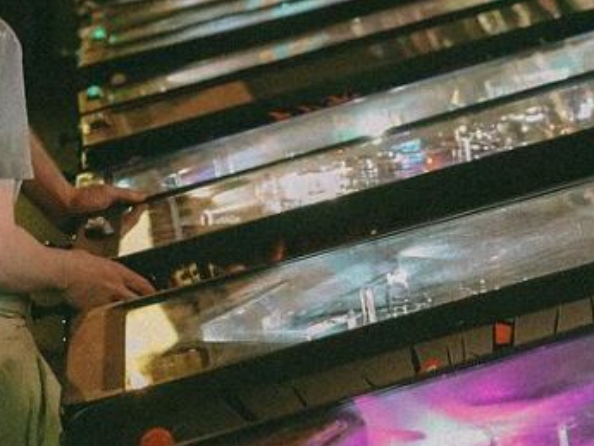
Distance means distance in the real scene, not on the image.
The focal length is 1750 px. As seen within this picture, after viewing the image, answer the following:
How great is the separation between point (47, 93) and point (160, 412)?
747 centimetres

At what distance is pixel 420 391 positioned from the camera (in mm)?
1588

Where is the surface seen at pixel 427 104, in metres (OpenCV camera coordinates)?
(0.25, -0.22, 3.30)

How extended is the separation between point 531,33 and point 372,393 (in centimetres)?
216

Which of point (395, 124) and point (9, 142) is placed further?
point (395, 124)

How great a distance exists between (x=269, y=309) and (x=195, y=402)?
0.97 feet

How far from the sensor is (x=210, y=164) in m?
3.13

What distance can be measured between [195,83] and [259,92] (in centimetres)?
33

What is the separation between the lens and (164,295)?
210 centimetres

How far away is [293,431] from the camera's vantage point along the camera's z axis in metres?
1.53

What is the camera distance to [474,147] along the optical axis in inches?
104

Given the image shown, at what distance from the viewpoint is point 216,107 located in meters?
3.62

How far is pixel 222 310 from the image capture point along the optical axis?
203 cm

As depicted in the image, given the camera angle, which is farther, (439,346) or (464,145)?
(464,145)

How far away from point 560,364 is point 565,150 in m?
0.92

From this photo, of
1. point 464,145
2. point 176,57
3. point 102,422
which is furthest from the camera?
point 176,57

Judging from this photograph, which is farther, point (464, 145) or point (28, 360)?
point (464, 145)

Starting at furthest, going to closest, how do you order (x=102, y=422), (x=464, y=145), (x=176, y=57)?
(x=176, y=57)
(x=464, y=145)
(x=102, y=422)

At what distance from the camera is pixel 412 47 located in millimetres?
3816

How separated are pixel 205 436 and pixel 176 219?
3.43 feet

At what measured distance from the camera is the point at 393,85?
142 inches

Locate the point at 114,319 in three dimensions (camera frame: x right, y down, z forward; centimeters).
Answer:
(-21, 11, 200)

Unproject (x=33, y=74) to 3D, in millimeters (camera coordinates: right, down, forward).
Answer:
(-1430, -803, 9436)
